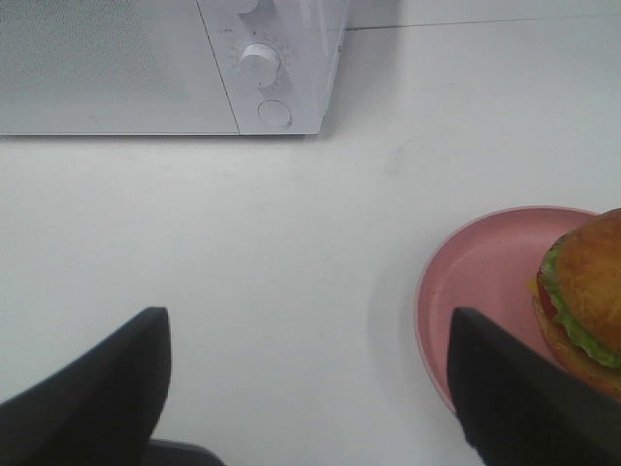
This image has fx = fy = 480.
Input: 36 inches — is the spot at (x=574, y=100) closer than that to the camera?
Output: Yep.
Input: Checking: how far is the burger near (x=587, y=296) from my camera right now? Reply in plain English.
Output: The burger near (x=587, y=296) has a depth from the camera of 11.6 inches.
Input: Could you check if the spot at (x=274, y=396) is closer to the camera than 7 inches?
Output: Nope.
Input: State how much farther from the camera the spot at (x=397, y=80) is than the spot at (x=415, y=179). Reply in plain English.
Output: The spot at (x=397, y=80) sits deeper in the scene than the spot at (x=415, y=179), by 4.6 inches.
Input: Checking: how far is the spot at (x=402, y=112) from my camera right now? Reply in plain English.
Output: Along the camera's viewing axis, the spot at (x=402, y=112) is 22.1 inches out.
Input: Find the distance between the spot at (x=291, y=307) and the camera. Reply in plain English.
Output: In camera coordinates, the spot at (x=291, y=307) has a depth of 16.0 inches.
